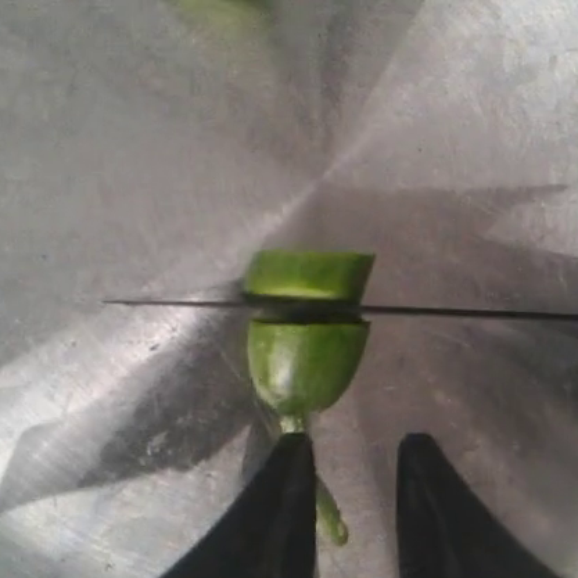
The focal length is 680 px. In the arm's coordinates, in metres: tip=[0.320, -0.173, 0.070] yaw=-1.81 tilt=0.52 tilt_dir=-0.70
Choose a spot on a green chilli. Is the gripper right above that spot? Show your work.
Green chilli: at (307, 363)
Spot straight below the gripper: (312, 454)
Error right in the picture: about -0.009 m
Error up in the picture: about 0.020 m
Picture right, in the arm's axes = (cos(yaw), sin(yaw)) = (cos(-1.81), sin(-1.81)) = (-0.237, -0.972)
Picture up, in the arm's axes = (-sin(yaw), cos(yaw)) = (0.972, -0.237)
Move = error right * picture right + error up * picture up = -0.009 * (-0.237, -0.972) + 0.020 * (0.972, -0.237) = (0.022, 0.004) m
New position = tip + move = (0.320, -0.173) + (0.022, 0.004) = (0.342, -0.169) m
Length of the move = sqrt(0.022^2 + 0.004^2) = 0.022 m
Lined up (within 0.02 m)? 0.022 >= 0.02, so no
